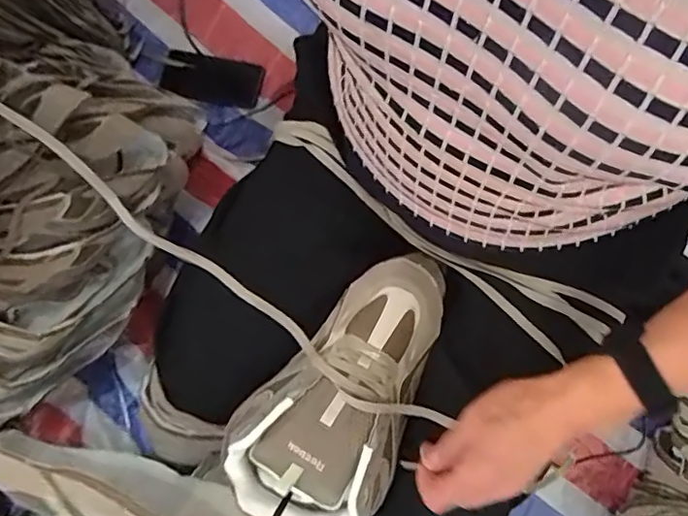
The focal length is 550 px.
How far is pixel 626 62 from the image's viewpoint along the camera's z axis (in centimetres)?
19.1

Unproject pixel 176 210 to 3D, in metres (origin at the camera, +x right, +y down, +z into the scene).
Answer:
(-0.244, -0.071, 0.883)

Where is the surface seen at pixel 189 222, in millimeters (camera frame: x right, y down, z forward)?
(-228, -54, 895)

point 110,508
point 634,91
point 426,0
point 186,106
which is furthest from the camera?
point 186,106

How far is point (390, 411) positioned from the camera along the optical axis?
0.459m

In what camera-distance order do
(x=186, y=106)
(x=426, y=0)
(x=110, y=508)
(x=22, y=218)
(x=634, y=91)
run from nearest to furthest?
1. (x=634, y=91)
2. (x=426, y=0)
3. (x=110, y=508)
4. (x=22, y=218)
5. (x=186, y=106)

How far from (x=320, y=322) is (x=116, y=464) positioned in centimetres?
21.8

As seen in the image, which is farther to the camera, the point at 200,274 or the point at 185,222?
the point at 185,222

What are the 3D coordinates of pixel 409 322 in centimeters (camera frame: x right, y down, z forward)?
(5.9, 5.6, 47.5)

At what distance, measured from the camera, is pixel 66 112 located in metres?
0.683

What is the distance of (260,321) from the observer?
0.515 metres

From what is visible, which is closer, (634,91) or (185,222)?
(634,91)

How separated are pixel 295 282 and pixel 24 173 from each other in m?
0.365

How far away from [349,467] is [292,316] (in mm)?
145

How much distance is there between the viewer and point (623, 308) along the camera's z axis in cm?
45.6

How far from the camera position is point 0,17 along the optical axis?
76.0 cm

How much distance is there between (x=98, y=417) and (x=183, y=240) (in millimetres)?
280

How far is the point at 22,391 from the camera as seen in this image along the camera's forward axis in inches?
28.31

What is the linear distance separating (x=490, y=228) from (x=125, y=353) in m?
0.656

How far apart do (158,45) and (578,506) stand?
97.1 cm

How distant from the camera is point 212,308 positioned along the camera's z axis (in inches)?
20.01

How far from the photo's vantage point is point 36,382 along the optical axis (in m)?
0.727

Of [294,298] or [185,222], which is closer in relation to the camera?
[294,298]
